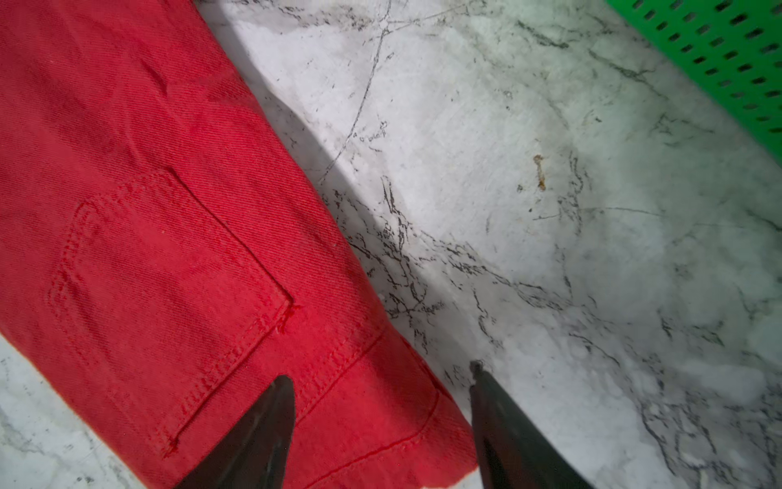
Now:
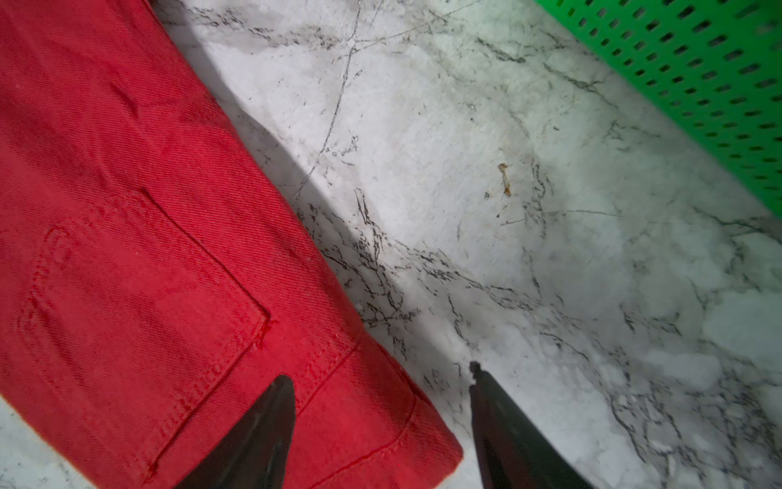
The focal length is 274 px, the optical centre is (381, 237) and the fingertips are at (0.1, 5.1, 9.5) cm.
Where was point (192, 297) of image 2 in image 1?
[215, 278]
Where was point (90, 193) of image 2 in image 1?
[118, 170]
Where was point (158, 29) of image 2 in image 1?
[189, 6]
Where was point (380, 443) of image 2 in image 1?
[402, 436]
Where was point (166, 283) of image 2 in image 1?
[190, 262]
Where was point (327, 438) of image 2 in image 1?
[346, 426]
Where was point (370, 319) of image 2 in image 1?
[392, 310]
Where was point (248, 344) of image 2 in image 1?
[270, 328]
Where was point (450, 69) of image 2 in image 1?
[486, 53]
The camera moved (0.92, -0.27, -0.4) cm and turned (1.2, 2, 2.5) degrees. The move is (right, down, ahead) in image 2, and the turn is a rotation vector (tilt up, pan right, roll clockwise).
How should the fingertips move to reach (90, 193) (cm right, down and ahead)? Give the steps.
Match in image 1: (118, 170)
Lens distortion: small
With the camera's turn undone = (118, 170) rotated by (-1.2, -2, -2.5) degrees = (98, 186)
Disparity in x = 98 - 90 = 8 px, too small to triangulate
Depth by eye ≈ 15.3 cm
Right of the camera ≈ -16.3 cm
Down from the camera ≈ -2.3 cm
From the fingertips = (right, down, depth) - fingertips = (-16.3, -2.3, 15.3) - (0.1, 5.1, 9.5) = (-16.4, -7.4, 5.8) cm
Is that point where the fingertips would close? no
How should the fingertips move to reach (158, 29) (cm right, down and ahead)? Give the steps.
Match in image 1: (189, 6)
Lens distortion: small
With the camera's turn undone = (189, 6) rotated by (-1.2, -2, -2.5) degrees = (168, 19)
Disparity in x = 168 - 158 = 10 px
Pixels from centre = 168 - 381 = -213 px
Depth = (focal length * move right - pixels from centre * move ahead) / disparity = (274 * 0.92 - (-213) * (-0.4)) / 10 = (252.08 - 85.2) / 10 = 166.88 / 10 = 16.7 cm
Right of the camera ≈ -13.6 cm
Down from the camera ≈ -11.8 cm
From the fingertips = (right, down, depth) - fingertips = (-13.6, -11.8, 16.7) - (0.1, 5.1, 9.5) = (-13.7, -16.9, 7.2) cm
Is that point where the fingertips would close? no
